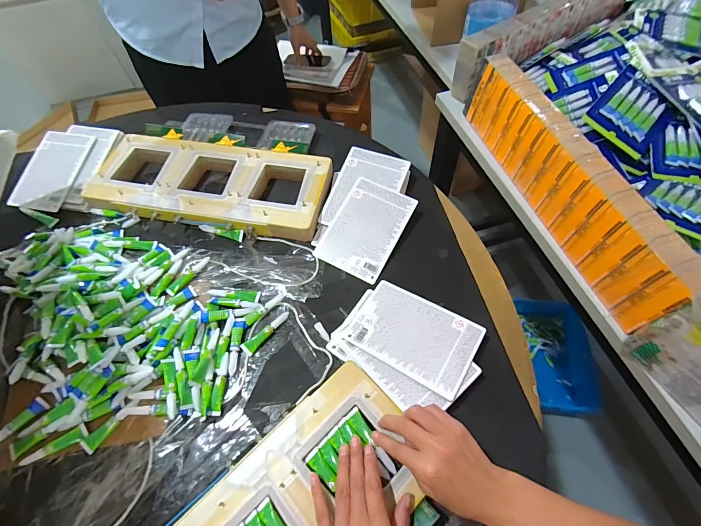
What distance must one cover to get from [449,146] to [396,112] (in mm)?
1137

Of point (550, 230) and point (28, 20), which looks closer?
point (550, 230)

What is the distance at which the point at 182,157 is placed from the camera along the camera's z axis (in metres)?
0.662

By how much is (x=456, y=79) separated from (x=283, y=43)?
2.196ft

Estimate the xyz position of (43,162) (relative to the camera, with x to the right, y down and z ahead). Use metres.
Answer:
(-0.583, -0.190, 0.670)

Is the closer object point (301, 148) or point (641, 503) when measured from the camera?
point (301, 148)

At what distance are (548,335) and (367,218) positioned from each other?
3.329 ft

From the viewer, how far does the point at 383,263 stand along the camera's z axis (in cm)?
56.1

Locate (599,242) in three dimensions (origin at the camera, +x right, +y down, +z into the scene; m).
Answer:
(0.357, -0.029, 0.496)

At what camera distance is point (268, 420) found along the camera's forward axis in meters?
0.461

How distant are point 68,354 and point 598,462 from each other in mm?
1349

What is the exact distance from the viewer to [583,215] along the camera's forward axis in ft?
1.676

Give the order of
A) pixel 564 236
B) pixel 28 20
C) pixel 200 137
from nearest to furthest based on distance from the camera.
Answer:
pixel 564 236, pixel 200 137, pixel 28 20

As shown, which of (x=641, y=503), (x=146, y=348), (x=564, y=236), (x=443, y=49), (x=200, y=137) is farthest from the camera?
(x=641, y=503)

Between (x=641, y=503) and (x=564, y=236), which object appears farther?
(x=641, y=503)

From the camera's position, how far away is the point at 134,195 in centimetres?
61.8

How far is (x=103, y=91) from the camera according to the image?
2.055m

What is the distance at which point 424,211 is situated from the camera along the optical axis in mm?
622

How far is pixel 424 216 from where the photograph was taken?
2.023 feet

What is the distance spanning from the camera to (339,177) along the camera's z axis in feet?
2.092

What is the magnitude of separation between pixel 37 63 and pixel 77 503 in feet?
7.531

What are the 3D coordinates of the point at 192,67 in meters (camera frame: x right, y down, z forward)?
(-0.364, -0.451, 0.811)

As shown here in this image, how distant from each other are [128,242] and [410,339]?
499 mm
